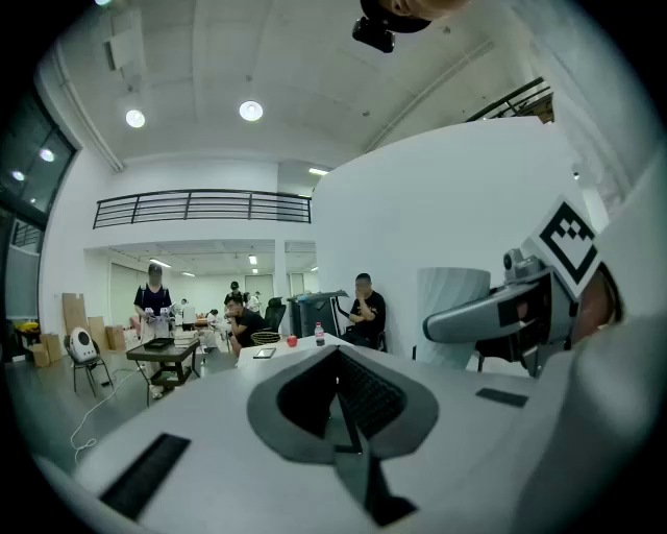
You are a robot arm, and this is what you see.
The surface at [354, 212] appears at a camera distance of 2.35 meters.
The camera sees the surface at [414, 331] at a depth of 1.46 meters.
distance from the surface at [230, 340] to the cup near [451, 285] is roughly 2.40 meters
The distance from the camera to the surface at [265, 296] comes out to 6.71 meters.
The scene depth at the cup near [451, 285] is 0.12 meters.
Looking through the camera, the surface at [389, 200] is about 1.73 meters away.
